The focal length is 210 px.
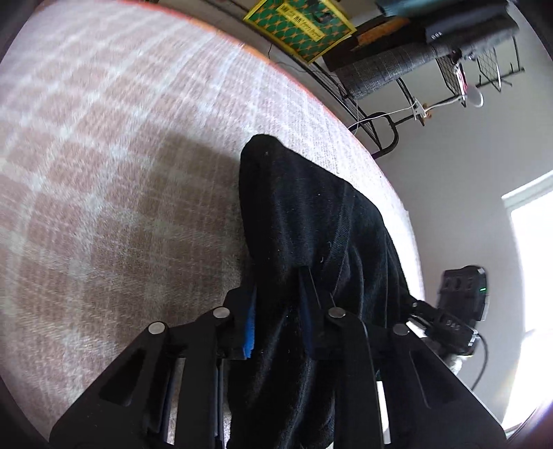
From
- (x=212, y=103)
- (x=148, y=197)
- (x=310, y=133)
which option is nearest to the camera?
(x=148, y=197)

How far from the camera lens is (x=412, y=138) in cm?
124.9

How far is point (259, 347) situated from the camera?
0.313 feet

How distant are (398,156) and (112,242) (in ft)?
5.387

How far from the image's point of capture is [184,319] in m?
0.121

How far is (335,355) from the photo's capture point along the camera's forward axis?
63 mm

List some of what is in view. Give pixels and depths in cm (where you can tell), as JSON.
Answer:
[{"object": "black garment", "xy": [311, 214], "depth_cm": 13.3}, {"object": "wire rack", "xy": [450, 75]}, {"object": "bright window", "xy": [532, 259]}]

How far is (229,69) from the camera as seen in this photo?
0.719 feet

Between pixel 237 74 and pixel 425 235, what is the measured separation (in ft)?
4.256

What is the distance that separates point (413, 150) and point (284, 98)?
140.6 centimetres

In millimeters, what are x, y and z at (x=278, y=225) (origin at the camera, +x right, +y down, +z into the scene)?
(1, 3, 117)

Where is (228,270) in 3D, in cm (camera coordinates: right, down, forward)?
(-3.5, 3.8, 15.2)

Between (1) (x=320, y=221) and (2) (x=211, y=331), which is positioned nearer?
(2) (x=211, y=331)

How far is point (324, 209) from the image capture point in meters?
0.141

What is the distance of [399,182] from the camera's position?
4.198 feet

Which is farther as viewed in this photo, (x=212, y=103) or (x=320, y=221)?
(x=212, y=103)

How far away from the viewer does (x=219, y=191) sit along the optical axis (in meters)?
0.169

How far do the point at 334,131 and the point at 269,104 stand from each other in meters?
0.143
